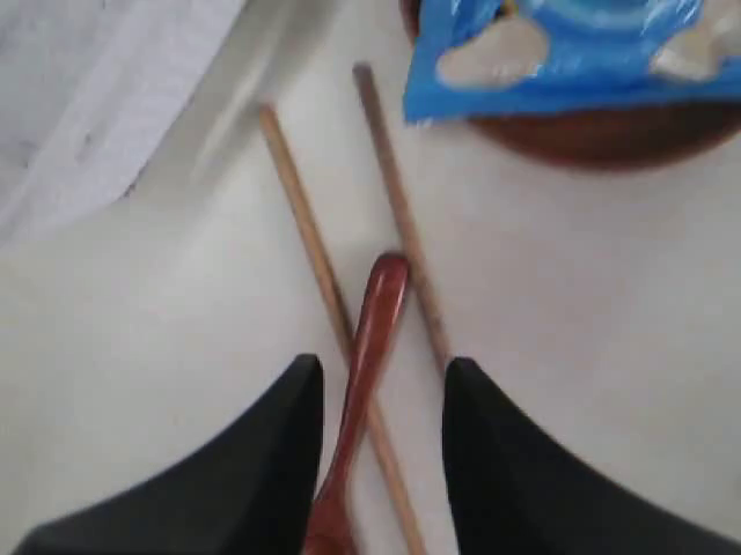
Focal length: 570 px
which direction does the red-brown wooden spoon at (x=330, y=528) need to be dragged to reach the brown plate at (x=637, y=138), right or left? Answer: Right
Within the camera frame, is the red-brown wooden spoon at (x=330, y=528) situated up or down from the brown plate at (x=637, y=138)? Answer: Down
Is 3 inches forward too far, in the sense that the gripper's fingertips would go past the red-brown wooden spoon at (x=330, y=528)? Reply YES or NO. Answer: NO
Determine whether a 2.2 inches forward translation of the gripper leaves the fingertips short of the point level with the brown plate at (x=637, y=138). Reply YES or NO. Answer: YES
